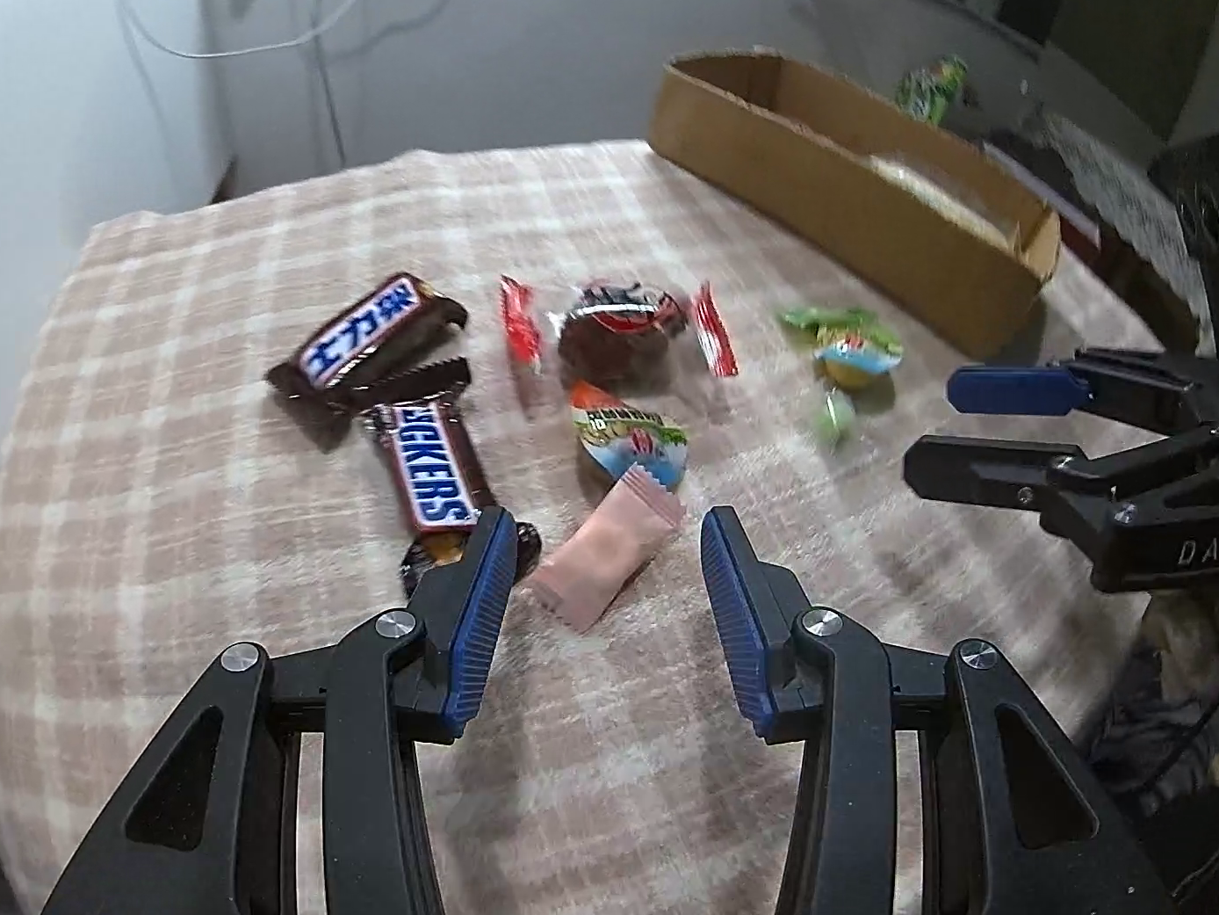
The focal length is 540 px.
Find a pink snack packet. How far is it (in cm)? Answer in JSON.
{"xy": [577, 580], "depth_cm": 14.0}
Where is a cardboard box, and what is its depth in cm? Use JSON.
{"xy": [787, 135], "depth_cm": 25.1}
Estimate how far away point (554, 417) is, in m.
0.187
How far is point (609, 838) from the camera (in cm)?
10.0
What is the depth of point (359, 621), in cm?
12.9
